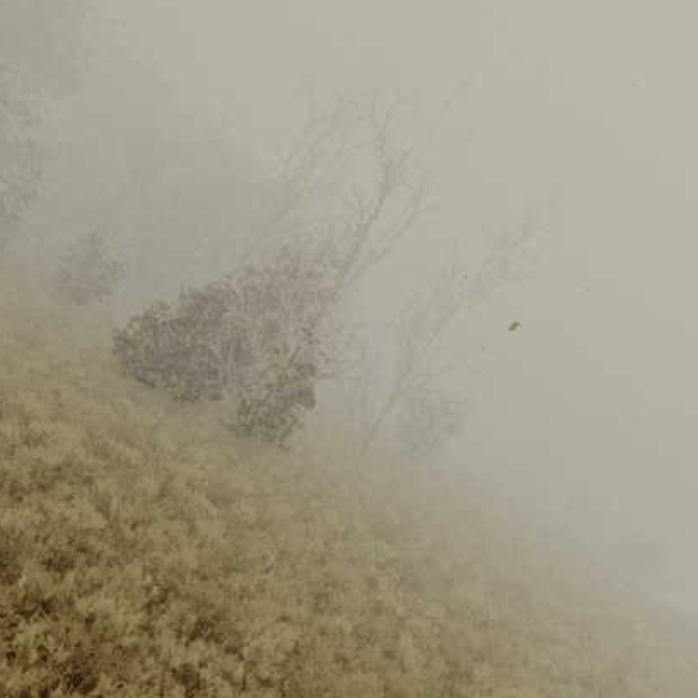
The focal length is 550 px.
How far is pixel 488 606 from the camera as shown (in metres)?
11.5

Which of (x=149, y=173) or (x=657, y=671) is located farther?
(x=149, y=173)

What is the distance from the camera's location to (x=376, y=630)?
26.3ft

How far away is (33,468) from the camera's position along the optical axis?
7.06m

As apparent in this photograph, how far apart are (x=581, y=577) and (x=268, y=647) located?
18.8 meters

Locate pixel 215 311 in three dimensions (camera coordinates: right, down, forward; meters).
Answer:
(-4.04, -1.07, 16.21)

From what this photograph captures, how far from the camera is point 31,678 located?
3881mm

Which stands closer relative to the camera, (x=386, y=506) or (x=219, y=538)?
(x=219, y=538)

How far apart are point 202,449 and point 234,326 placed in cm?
520

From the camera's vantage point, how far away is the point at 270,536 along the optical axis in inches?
373

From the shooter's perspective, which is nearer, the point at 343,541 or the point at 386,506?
the point at 343,541

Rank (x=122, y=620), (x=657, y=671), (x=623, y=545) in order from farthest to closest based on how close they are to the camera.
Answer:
(x=623, y=545)
(x=657, y=671)
(x=122, y=620)

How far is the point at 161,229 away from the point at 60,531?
33868 mm

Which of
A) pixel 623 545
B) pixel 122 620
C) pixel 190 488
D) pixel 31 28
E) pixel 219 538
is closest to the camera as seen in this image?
pixel 122 620

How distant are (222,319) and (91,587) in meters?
12.0

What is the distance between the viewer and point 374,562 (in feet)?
37.5

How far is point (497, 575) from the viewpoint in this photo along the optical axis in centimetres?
1584

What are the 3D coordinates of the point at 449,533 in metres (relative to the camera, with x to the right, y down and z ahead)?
(3.22, 6.09, 17.80)

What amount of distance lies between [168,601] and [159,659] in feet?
3.79

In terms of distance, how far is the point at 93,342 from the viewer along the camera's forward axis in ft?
57.4
